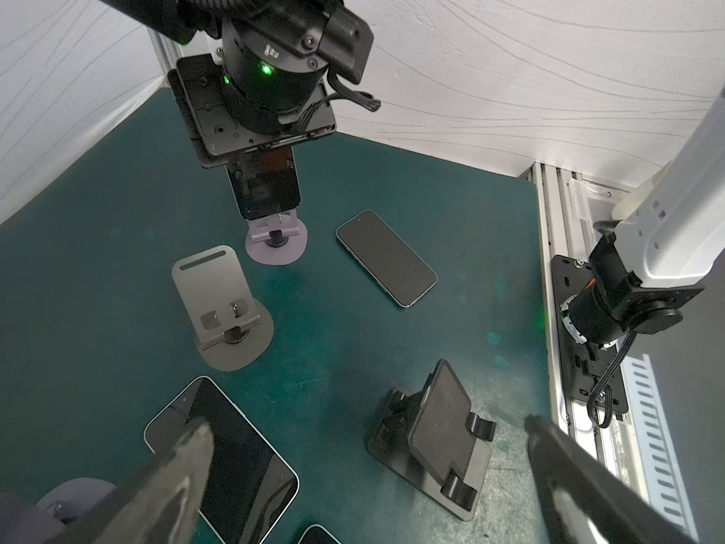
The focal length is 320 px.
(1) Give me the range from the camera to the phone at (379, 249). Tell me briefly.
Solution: 45.7 centimetres, roughly.
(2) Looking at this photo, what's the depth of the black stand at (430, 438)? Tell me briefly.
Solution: 24.0 centimetres or so.
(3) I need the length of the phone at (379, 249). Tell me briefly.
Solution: I make the phone at (379, 249) about 14.7 centimetres.
